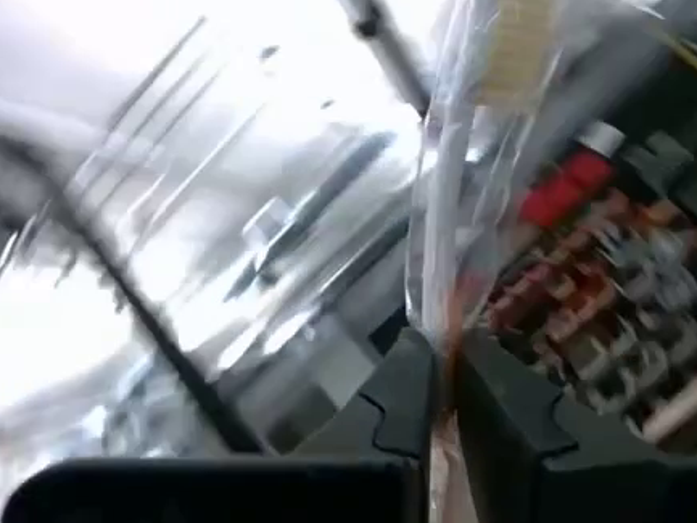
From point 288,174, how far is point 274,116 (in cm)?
50.7

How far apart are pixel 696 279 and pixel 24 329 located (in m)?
3.775

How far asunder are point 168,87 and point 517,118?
118.17 inches

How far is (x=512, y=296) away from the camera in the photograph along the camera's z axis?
2348mm

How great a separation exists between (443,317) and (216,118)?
3.161 metres

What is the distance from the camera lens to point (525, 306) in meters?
2.317

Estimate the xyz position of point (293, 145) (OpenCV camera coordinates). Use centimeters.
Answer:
(-34.8, -75.5, 341.6)

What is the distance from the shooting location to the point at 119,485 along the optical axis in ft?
0.118

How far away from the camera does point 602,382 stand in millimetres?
2136

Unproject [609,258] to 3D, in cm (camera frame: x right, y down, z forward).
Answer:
(114.9, -1.4, 219.9)

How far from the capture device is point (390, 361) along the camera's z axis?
87 mm

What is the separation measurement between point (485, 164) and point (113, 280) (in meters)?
0.917

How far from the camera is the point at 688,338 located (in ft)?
6.678

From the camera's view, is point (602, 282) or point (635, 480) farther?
point (602, 282)

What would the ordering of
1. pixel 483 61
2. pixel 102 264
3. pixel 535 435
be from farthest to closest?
pixel 102 264
pixel 483 61
pixel 535 435

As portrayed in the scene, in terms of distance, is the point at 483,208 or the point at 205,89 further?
the point at 205,89

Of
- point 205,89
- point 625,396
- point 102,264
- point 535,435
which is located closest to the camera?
point 535,435

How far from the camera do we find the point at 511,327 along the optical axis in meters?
2.332

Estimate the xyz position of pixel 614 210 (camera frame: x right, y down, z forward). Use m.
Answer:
(1.185, -0.230, 2.223)

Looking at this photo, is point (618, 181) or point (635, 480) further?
point (618, 181)

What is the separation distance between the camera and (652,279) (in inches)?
82.89

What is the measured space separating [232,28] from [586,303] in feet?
7.047

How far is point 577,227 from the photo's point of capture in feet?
7.468
